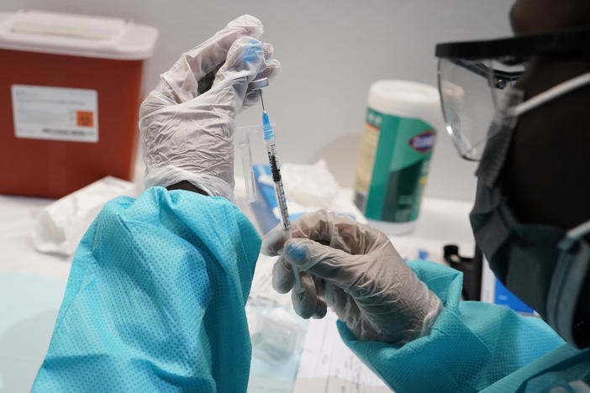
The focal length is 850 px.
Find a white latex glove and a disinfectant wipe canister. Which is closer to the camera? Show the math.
White latex glove: at (203, 109), depth ≈ 66.0 cm
Disinfectant wipe canister: at (395, 154), depth ≈ 98.2 cm
Depths: 66.0 < 98.2
Closer to the camera: white latex glove
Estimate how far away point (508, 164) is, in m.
0.569
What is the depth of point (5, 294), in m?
0.800
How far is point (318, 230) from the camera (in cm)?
69.7
